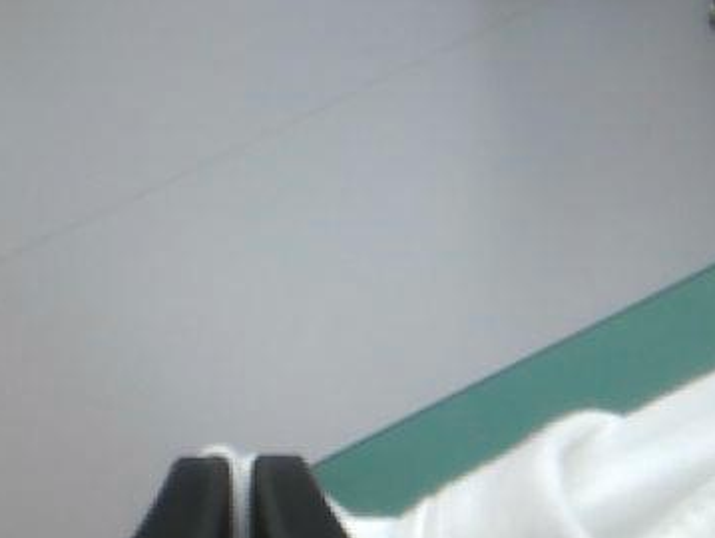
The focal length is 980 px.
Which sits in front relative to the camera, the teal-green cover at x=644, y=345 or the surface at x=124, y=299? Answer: the teal-green cover at x=644, y=345
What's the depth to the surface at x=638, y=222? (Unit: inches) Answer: around 71.0 in
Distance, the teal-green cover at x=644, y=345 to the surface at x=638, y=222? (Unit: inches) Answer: around 45.7 in
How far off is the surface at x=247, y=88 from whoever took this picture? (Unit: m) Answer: around 2.376 m
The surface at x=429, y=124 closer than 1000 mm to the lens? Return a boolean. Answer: false
